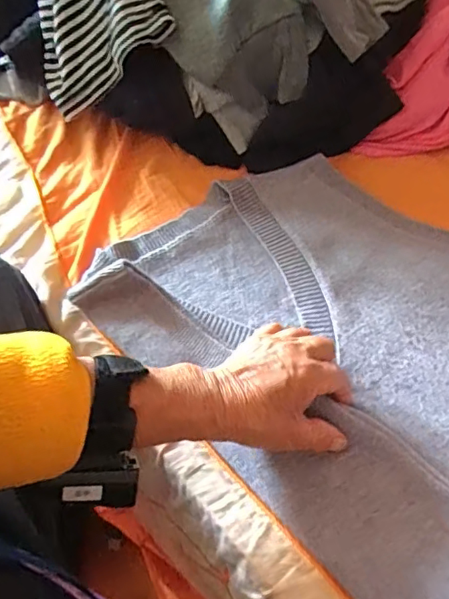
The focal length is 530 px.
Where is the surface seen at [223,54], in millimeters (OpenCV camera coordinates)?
(1, -245, 535)

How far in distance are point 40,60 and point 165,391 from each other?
40.9 centimetres

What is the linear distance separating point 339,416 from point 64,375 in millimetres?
207

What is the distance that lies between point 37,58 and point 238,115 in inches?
8.28

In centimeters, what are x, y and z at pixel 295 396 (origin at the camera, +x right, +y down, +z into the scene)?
(5.1, 6.9, 37.1)

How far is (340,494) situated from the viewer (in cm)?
38.3

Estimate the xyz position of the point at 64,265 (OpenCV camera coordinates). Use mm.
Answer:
(-152, -32, 531)

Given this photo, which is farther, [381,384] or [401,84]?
[401,84]

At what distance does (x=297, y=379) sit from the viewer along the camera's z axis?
369 mm

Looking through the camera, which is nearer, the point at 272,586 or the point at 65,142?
the point at 272,586

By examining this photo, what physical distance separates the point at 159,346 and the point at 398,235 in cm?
27.4

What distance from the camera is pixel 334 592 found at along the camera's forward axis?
35.7 cm

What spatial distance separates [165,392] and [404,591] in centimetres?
21.3

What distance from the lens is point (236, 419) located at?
356 millimetres

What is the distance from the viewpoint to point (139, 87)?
584 millimetres

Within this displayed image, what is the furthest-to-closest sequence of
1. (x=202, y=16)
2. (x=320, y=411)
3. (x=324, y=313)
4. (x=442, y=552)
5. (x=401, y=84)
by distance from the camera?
(x=401, y=84) → (x=202, y=16) → (x=324, y=313) → (x=320, y=411) → (x=442, y=552)

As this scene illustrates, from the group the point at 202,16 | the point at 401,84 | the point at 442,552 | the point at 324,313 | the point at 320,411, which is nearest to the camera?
the point at 442,552

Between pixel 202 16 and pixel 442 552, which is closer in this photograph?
pixel 442 552

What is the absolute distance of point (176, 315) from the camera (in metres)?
0.471

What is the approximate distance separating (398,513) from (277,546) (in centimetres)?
9.2

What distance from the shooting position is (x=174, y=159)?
0.617 meters

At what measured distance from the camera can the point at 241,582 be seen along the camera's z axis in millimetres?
386

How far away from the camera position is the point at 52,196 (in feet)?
1.915
